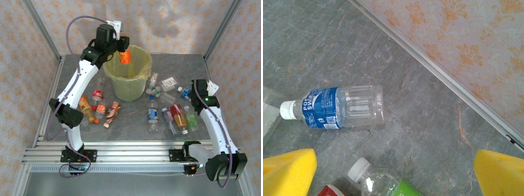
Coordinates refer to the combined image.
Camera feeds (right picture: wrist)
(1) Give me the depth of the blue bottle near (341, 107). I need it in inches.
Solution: approx. 9.5 inches
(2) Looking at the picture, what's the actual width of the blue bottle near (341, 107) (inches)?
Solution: approx. 2.5 inches
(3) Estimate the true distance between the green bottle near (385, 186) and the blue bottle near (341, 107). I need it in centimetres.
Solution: approx. 12.7 centimetres
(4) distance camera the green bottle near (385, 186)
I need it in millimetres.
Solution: approx. 209 millimetres
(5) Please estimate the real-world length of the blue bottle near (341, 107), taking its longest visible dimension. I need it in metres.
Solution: approx. 0.159 metres
